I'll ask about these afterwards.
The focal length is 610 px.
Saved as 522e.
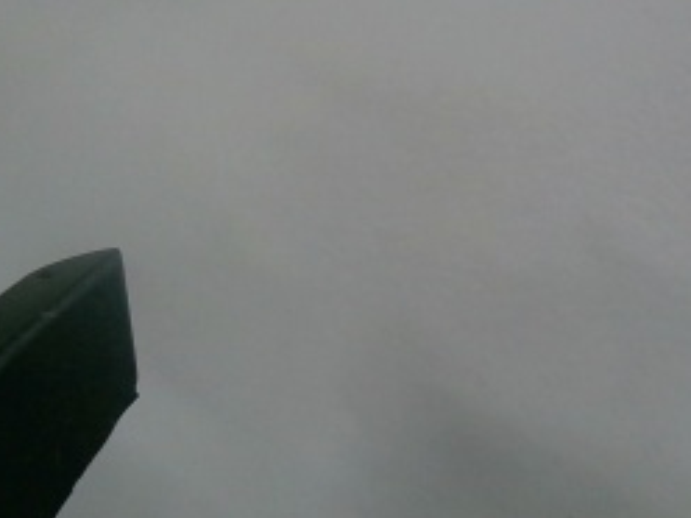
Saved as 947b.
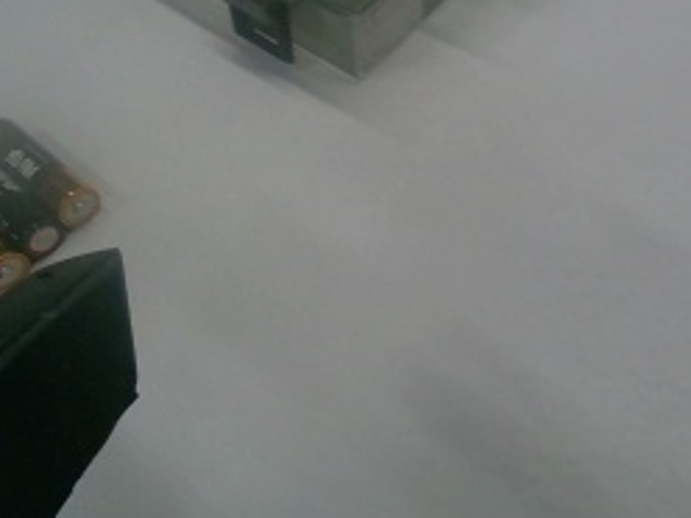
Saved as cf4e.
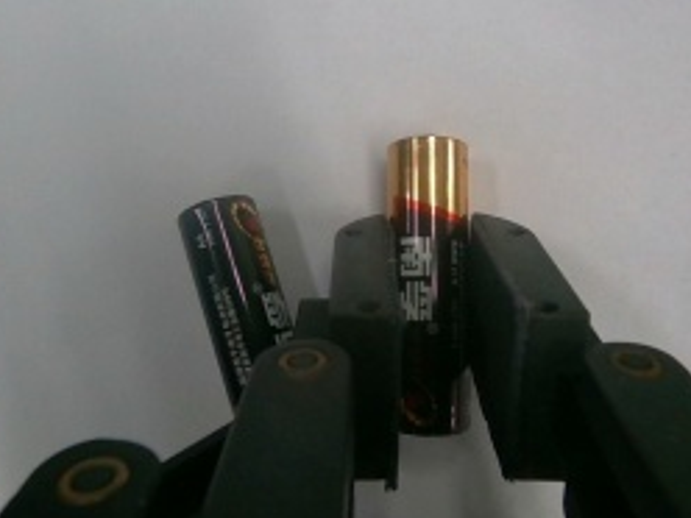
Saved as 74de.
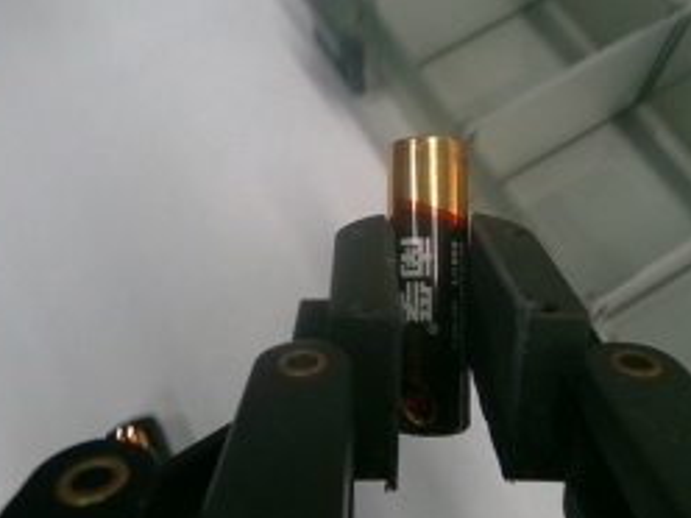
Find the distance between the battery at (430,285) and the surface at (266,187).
10.9 cm.
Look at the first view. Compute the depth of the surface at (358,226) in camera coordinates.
17.2 cm.
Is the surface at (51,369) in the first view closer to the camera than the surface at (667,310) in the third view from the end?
Yes.
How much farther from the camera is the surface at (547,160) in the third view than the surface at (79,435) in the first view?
3.4 cm.
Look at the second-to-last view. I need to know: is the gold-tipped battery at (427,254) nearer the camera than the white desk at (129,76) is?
Yes.
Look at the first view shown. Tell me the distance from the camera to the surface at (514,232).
16.9 cm.
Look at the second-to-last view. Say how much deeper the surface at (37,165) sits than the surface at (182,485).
5.7 cm.
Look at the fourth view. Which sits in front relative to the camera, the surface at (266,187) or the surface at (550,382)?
The surface at (550,382).
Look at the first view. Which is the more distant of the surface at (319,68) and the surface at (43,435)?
The surface at (319,68).
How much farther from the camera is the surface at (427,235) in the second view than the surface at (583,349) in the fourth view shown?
11.1 cm.
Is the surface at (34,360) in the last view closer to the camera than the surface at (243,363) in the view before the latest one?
No.
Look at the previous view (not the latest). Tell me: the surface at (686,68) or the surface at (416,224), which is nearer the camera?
The surface at (416,224).
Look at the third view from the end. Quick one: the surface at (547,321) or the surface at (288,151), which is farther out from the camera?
The surface at (288,151).
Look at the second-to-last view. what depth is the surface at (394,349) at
7.3 cm.
